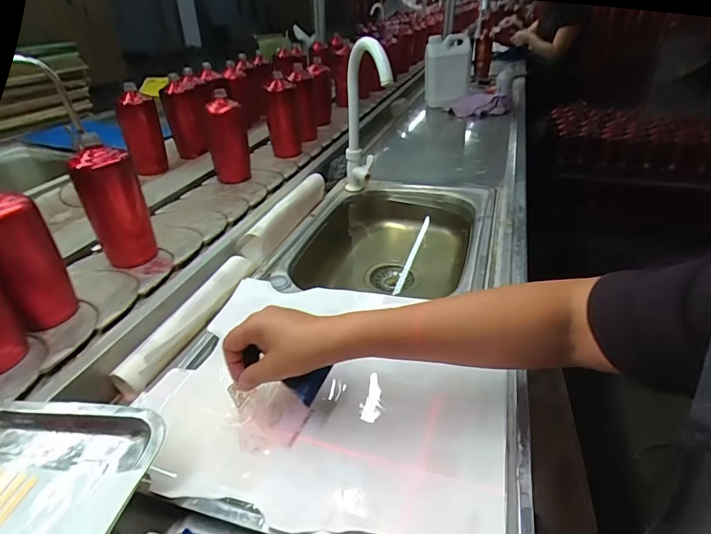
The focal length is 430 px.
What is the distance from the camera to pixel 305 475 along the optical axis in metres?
0.384

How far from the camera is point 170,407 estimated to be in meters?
0.461

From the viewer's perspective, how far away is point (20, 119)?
6.825 ft

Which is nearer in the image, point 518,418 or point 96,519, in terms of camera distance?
point 96,519

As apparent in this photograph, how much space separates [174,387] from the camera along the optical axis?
0.483m

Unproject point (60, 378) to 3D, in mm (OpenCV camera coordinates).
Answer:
(-331, 125, 478)

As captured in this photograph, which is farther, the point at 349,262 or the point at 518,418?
the point at 349,262

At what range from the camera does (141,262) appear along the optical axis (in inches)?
27.88

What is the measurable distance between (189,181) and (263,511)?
84.0 cm

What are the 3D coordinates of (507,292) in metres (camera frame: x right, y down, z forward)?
(0.139, 0.023, 0.391)

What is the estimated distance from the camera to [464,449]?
0.403 m

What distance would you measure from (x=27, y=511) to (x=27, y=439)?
0.247 feet

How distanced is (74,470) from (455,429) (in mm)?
340

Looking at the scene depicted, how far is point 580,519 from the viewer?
718mm

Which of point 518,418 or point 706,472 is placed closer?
point 706,472

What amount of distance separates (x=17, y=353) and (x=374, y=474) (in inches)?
17.54

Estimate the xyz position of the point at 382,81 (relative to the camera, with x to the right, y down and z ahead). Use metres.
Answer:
(0.049, -0.333, 0.765)

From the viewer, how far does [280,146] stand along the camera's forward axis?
1184 millimetres

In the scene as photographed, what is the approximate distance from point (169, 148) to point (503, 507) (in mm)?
1176

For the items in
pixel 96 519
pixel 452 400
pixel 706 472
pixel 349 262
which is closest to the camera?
pixel 706 472

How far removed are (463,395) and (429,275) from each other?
1.118 ft

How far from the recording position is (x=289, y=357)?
39.8 centimetres

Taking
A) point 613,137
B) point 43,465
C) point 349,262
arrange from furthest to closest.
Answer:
1. point 613,137
2. point 349,262
3. point 43,465
